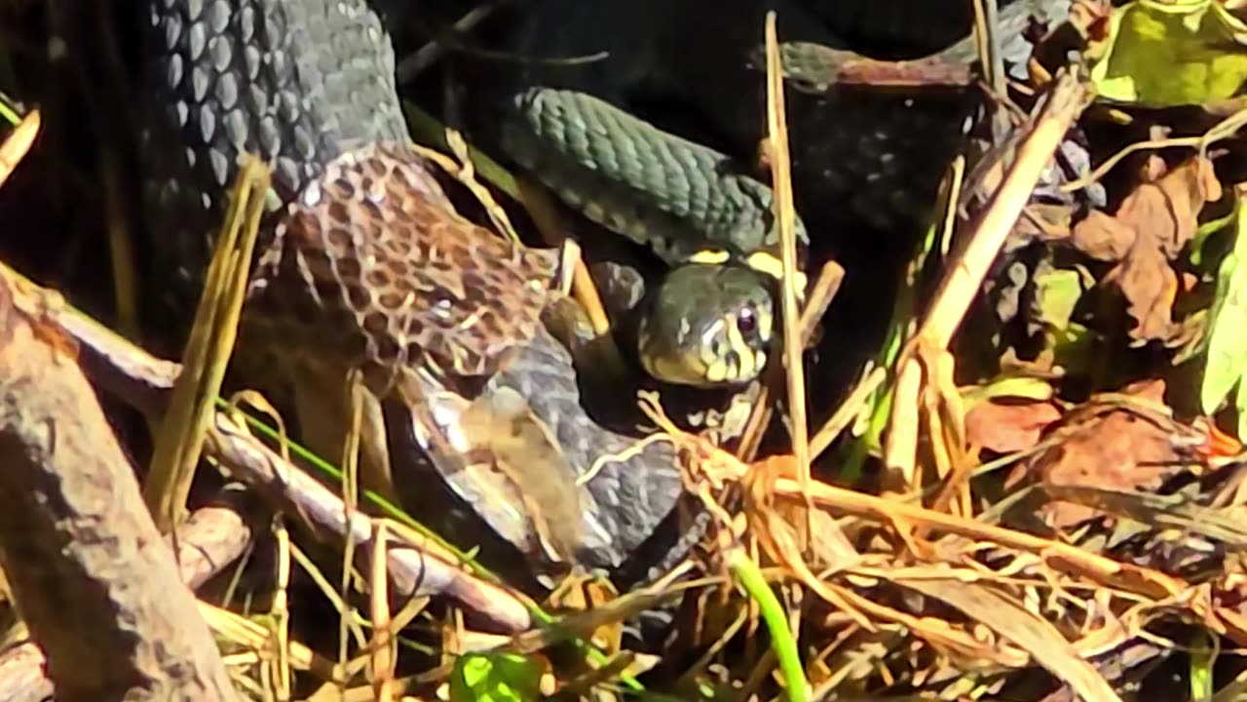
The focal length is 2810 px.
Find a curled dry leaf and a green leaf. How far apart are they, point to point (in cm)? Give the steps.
Curled dry leaf: at (1150, 240), depth ~ 47.1 cm
Green leaf: at (495, 679), depth ~ 40.7 cm
Difference across the image ~ 12.6 cm
Depth difference = 47.1 - 40.7 = 6.4 cm
Straight-line distance = sqrt(difference across the image**2 + depth difference**2) = sqrt(12.6**2 + 6.4**2) = 14.1 cm
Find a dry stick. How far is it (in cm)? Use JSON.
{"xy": [788, 269], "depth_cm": 42.1}
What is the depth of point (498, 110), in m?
0.48
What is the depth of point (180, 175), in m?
0.44
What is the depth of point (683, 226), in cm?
49.9
